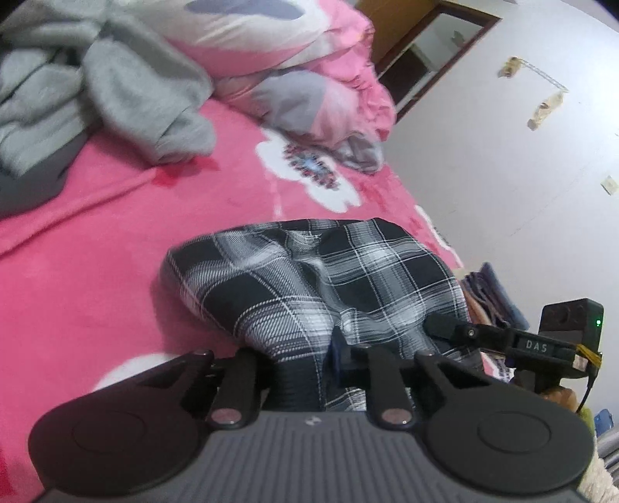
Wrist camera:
In terms of distance from the camera, does the spot at pixel column 498, row 322 exceed the spot at pixel column 180, row 413?
Answer: Yes
Distance of the spot at pixel column 128, row 106 relative to the spot at pixel column 498, row 322 (centimeters)? Roughly is fine.
Answer: ~68cm
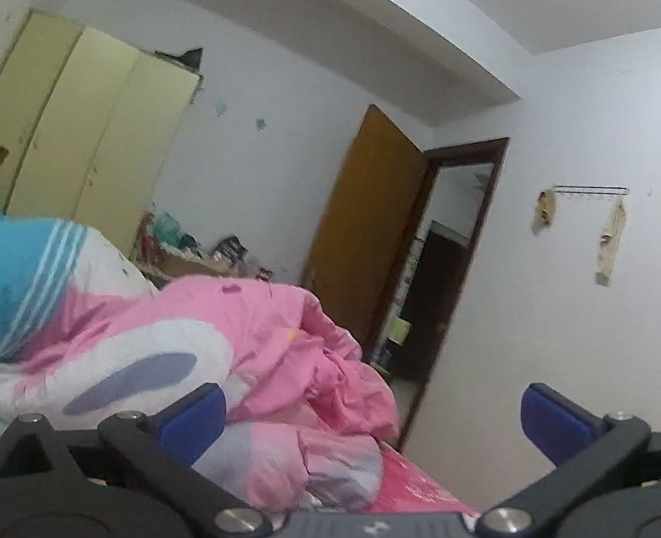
In terms of distance from the camera, does the spot at pixel column 558, row 268 exceed the spot at pixel column 271, row 292?
Answer: Yes
Distance of the spot at pixel column 558, row 268 relative to the spot at pixel column 271, row 292 (centimeters)? Roughly is fine.
Answer: ~141cm
